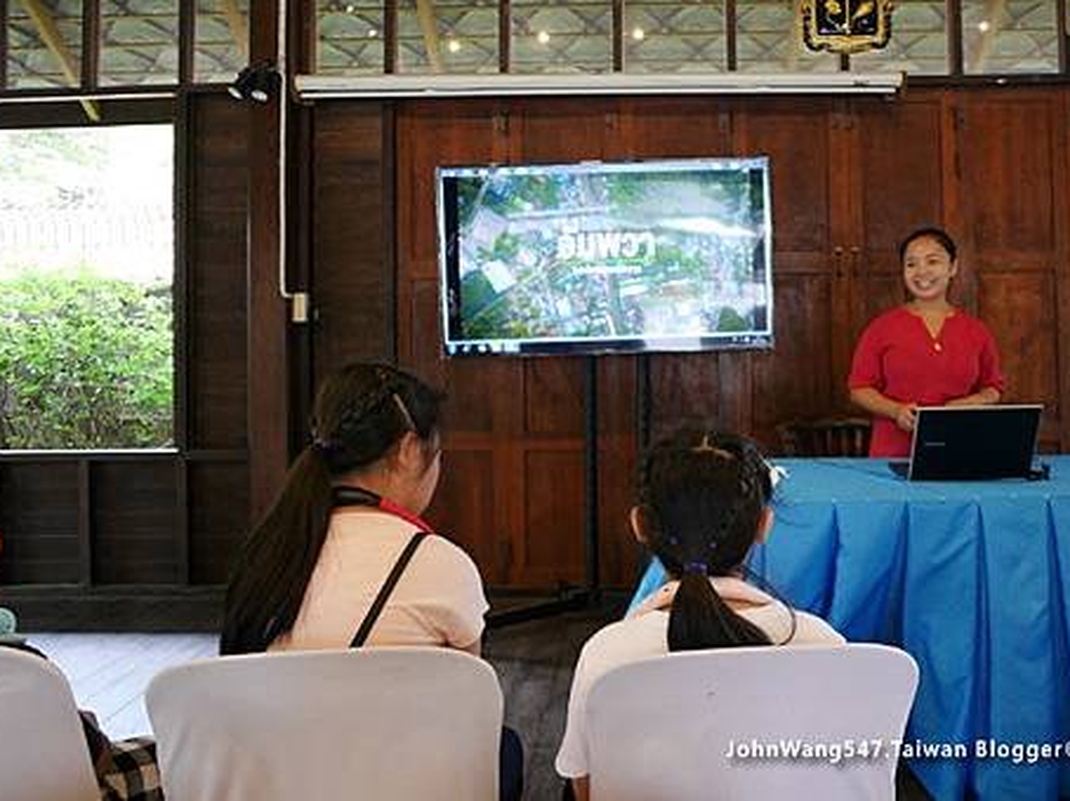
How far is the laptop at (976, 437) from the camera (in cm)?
212.1
